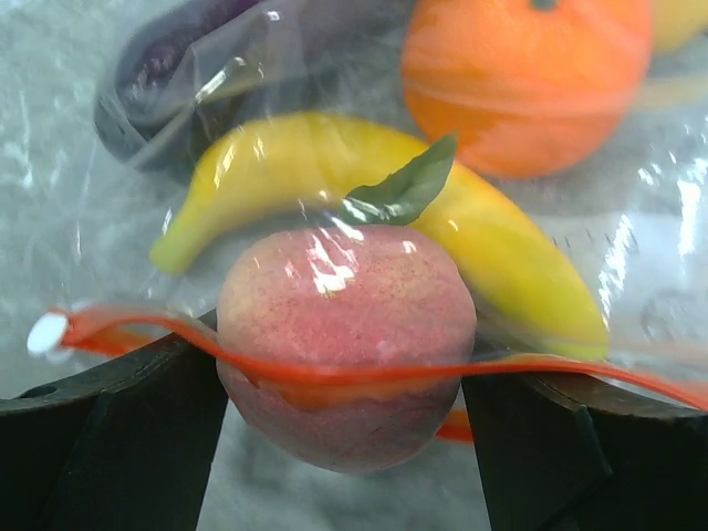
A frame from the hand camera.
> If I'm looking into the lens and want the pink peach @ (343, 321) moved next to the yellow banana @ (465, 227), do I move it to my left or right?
Left
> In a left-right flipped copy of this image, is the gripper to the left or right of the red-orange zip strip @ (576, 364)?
Right
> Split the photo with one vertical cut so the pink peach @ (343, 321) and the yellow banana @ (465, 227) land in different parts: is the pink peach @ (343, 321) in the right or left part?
Left
